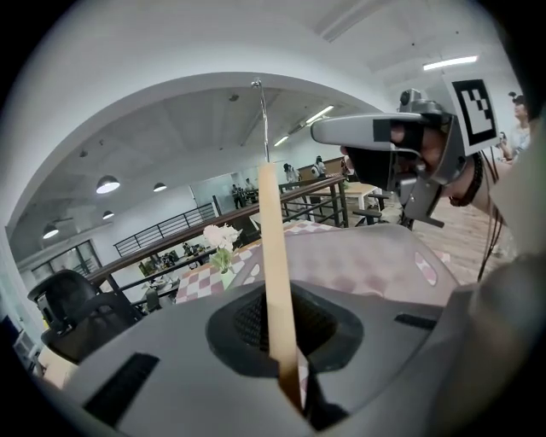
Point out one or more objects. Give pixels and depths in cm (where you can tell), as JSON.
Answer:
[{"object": "black chair", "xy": [75, 301]}, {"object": "pale wooden clothes hanger", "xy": [273, 257]}, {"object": "vase", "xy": [227, 276], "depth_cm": 45.0}, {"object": "checked table", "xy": [198, 284], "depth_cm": 59.8}, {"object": "cloudy see-through container", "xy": [375, 260]}]

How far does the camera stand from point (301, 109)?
3.63 metres

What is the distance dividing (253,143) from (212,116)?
321.9 centimetres

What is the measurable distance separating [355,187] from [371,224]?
114.8 centimetres

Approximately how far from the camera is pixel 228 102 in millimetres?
2550

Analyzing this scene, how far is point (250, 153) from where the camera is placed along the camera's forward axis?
235.65 inches

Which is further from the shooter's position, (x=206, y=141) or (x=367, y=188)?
(x=206, y=141)

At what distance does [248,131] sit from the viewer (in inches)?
169.83

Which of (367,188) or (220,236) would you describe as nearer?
(220,236)

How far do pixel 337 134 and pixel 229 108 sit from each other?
4.20 metres

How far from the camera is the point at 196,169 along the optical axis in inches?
195.30

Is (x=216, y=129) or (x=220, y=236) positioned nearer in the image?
(x=220, y=236)

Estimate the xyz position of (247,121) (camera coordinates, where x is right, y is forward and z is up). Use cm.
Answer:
(-97.2, 382.7, 333.5)

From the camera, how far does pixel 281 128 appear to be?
4832 millimetres

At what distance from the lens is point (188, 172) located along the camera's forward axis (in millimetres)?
4801

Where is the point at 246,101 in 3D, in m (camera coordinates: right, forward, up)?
(-0.780, 2.756, 3.124)

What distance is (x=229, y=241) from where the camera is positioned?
424mm

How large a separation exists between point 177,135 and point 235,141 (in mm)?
2564
